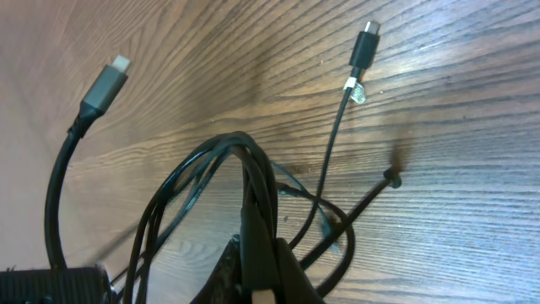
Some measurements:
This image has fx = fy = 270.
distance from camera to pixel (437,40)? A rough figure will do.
15 cm.
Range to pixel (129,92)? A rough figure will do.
37 cm.
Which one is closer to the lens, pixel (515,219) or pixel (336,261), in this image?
Pixel (515,219).
